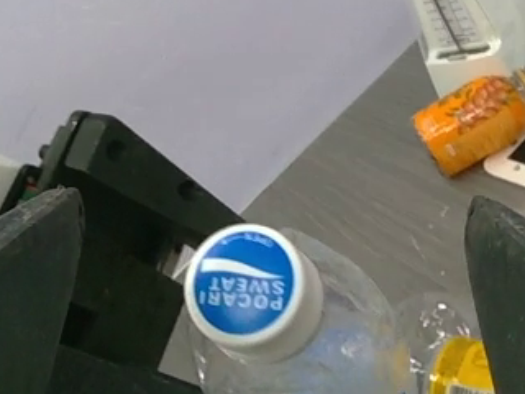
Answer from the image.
1. Compared with 2 inches, is the cap seen at (251, 286) narrower? Answer in JSON.
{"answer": true}
2. Ignoring horizontal offset, is the bottle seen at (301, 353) down or up from the cap seen at (251, 286) in the frame? Answer in JSON.
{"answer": "down"}
